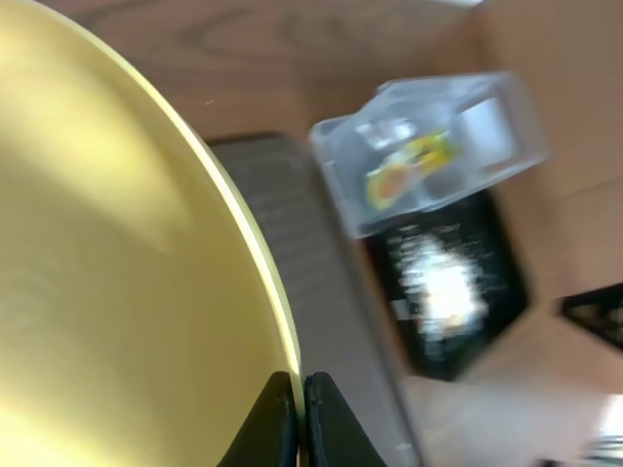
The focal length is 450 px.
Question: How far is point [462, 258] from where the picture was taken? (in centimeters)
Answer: 63.0 cm

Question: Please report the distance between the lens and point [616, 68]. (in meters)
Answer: 0.761 m

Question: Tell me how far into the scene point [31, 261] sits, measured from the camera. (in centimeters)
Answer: 11.5 cm

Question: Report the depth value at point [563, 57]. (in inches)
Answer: 31.9 in

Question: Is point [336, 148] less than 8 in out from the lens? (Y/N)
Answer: N

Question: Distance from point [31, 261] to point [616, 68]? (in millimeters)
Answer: 915 mm

